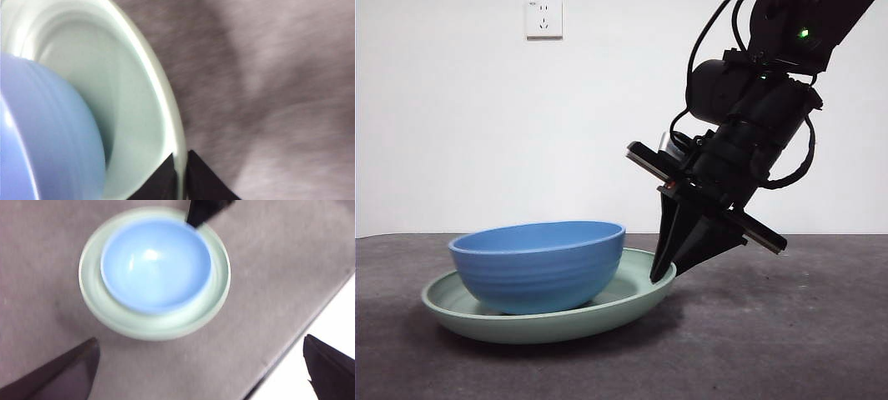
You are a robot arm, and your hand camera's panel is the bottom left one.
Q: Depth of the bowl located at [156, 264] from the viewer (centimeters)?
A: Around 42.6 centimeters
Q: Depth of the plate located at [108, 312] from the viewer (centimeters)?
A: Around 37.1 centimeters
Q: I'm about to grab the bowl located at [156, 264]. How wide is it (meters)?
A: Around 0.146 meters
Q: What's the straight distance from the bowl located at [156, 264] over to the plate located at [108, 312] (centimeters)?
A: Around 9.9 centimeters
